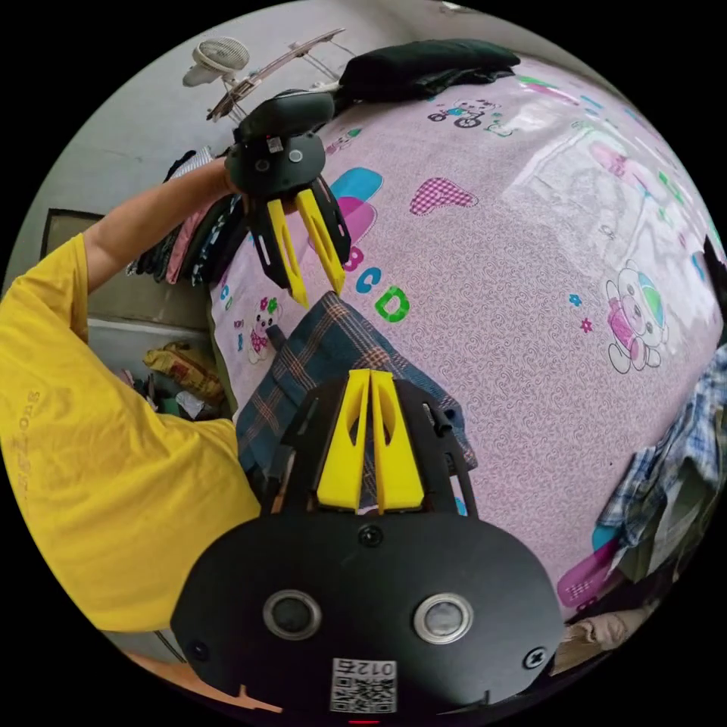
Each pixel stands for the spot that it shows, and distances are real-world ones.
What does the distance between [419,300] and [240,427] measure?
0.36m

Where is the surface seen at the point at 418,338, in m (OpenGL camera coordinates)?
(0.063, 0.037, -0.247)

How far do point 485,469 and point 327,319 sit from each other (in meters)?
0.25

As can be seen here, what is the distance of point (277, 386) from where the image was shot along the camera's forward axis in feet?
0.95

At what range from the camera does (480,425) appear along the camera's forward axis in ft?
0.68

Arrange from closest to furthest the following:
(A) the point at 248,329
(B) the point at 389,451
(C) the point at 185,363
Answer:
(B) the point at 389,451, (A) the point at 248,329, (C) the point at 185,363

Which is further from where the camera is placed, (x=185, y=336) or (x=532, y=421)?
(x=185, y=336)

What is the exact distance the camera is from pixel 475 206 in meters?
0.21

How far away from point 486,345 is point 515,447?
11.5 cm

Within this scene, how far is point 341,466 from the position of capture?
0.221 ft

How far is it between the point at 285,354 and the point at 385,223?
250 millimetres

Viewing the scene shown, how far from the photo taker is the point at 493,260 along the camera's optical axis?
8.03 inches

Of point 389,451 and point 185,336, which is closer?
point 389,451

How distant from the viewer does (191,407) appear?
1.83 metres

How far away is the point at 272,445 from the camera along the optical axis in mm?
304

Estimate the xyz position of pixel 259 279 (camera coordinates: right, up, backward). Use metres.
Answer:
(-0.253, 0.214, -0.444)

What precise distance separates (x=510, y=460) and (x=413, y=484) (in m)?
0.20

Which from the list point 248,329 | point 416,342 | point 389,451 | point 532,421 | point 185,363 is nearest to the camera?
point 389,451

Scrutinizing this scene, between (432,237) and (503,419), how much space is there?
24.1 cm

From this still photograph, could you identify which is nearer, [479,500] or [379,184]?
[479,500]

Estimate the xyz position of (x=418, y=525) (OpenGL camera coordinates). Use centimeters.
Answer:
(1.4, -4.0, -4.6)

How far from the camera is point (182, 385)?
1681 millimetres

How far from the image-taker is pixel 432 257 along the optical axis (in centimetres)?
24.1
